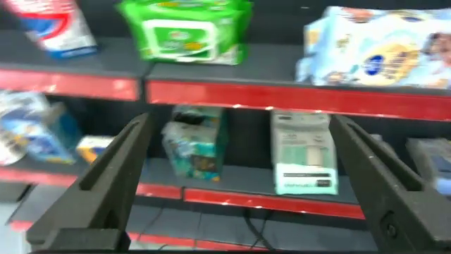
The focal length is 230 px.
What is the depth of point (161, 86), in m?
0.401
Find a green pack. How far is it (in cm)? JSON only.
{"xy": [187, 31], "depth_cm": 37.0}
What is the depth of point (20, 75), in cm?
42.6
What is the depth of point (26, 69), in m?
0.420
